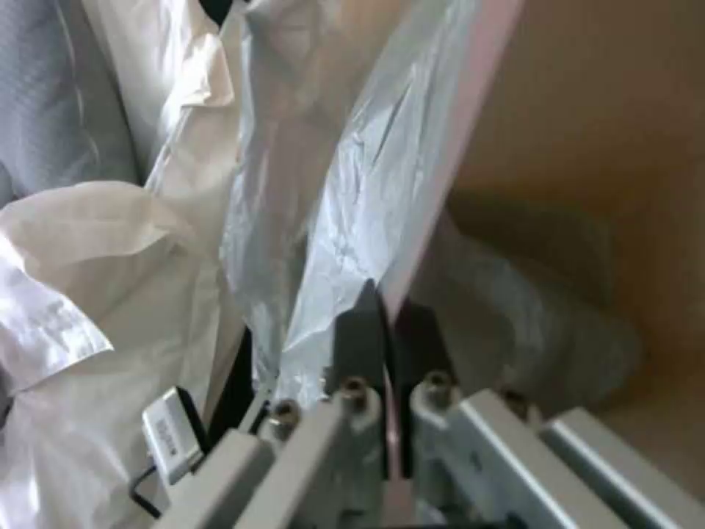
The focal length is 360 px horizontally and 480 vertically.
- Tell me the distance from the viewpoint to the spot at pixel (150,86). I need it in inches.
- 24.3 inches.
- Given the spot at pixel (18,107) and the spot at pixel (103,198), return the one closer to the camera.
- The spot at pixel (103,198).
- The spot at pixel (48,217) is how far from the camera in inches?
- 14.0 inches.
- From the camera, how far is the spot at pixel (112,39) in inches?
- 23.5 inches.
